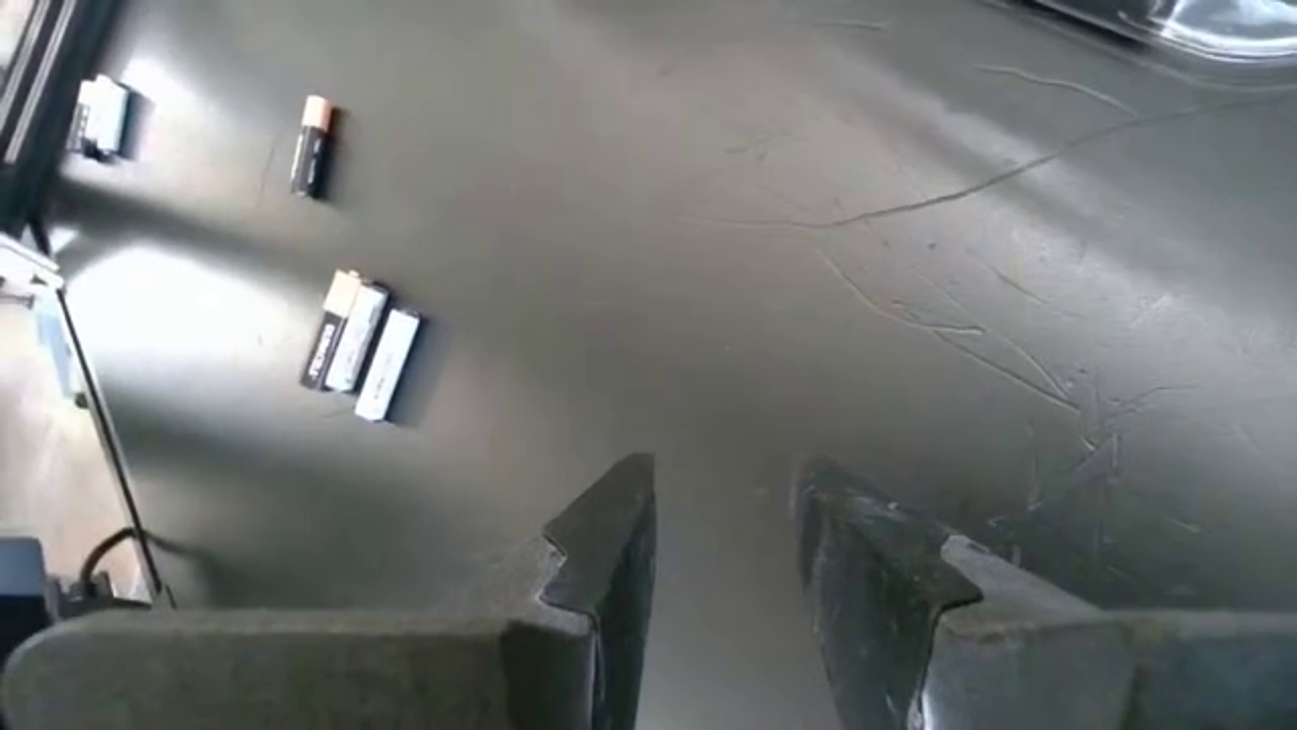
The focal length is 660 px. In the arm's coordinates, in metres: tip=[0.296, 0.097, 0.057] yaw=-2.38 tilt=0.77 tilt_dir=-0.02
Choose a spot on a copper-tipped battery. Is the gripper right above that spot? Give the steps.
Copper-tipped battery: at (317, 114)
Spot straight below the gripper: (836, 478)
Error right in the picture ≈ -0.217 m
Error up in the picture ≈ 0.155 m
Picture right, in the arm's axes = (cos(yaw), sin(yaw)) = (cos(-2.38), sin(-2.38)) = (-0.724, -0.690)
Picture up, in the arm's axes = (-sin(yaw), cos(yaw)) = (0.690, -0.724)
Move = error right × picture right + error up × picture up = -0.217 × (-0.724, -0.690) + 0.155 × (0.690, -0.724) = (0.264, 0.038) m
New position = tip + move = (0.296, 0.097) + (0.264, 0.038) = (0.560, 0.135) m
Distance to move = √(0.264² + 0.038²) = 0.267 m
Lined up (within 0.02 m)? 0.267 ≥ 0.02, so no
